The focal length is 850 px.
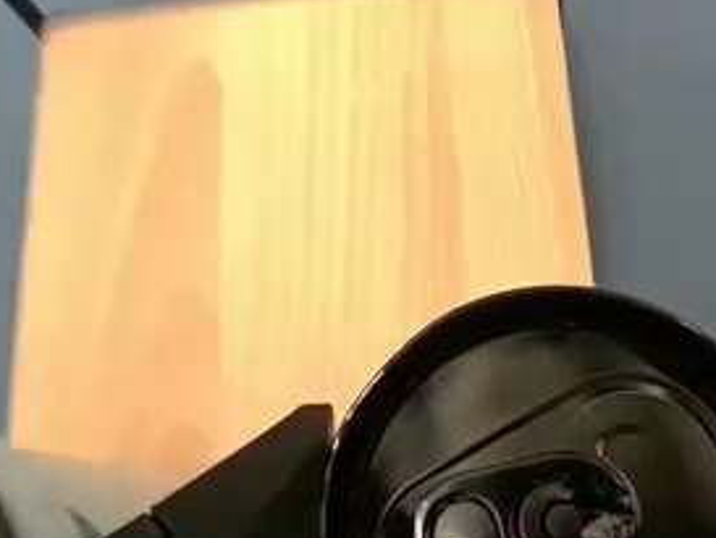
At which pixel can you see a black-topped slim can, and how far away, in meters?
(567,526), 0.089 meters

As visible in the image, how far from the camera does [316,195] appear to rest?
0.299m

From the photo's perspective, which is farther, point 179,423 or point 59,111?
point 59,111

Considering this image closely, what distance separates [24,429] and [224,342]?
0.229 feet

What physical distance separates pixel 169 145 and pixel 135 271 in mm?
48

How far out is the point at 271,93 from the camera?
317 millimetres

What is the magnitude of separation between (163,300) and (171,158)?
0.053 meters

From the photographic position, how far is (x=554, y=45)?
0.301 meters

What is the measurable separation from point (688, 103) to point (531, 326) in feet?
0.877

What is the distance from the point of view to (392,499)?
94 mm

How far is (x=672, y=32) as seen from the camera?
342mm

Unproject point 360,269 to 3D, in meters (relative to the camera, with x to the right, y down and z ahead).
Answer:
(0.002, 0.000, 0.287)

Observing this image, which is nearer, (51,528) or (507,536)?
(507,536)

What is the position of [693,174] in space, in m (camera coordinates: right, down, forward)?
(0.131, -0.037, 0.318)

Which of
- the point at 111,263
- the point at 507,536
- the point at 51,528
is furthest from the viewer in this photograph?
the point at 111,263

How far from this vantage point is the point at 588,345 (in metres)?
0.096

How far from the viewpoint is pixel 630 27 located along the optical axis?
34.7cm

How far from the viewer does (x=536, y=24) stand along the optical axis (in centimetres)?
30.6
